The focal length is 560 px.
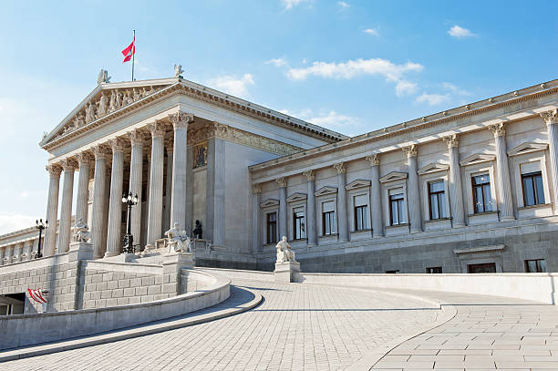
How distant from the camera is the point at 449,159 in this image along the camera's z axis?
33.5 metres

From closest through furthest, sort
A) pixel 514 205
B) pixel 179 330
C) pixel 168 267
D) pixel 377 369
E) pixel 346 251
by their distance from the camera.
1. pixel 377 369
2. pixel 179 330
3. pixel 168 267
4. pixel 514 205
5. pixel 346 251

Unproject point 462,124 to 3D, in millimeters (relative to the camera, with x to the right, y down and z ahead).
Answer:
(10632, -3535, 32625)

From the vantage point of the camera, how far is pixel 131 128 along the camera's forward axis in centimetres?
4512

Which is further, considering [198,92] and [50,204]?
[50,204]

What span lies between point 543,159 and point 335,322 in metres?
20.6

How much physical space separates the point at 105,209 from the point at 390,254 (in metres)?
27.7

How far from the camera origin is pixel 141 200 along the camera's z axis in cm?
4991

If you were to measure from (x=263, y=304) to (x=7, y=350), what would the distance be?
26.4 ft

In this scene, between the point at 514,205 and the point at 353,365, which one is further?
the point at 514,205

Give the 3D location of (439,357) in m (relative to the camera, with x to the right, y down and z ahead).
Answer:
(2.30, 2.46, 8.06)

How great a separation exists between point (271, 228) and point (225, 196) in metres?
4.43

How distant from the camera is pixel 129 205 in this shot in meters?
35.4

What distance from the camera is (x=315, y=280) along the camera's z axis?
27422mm

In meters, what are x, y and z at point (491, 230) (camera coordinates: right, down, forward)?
(11.51, 2.42, 30.48)

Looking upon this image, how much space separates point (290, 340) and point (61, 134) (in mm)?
48516

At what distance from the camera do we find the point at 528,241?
2905cm

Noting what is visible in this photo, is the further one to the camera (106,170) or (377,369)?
(106,170)

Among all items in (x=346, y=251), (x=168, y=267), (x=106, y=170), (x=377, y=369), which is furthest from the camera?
(x=106, y=170)

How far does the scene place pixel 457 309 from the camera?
14.6m

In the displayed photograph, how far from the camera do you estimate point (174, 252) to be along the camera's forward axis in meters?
23.9

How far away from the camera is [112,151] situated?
48.6 metres

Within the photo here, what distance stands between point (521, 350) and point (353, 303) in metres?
10.2
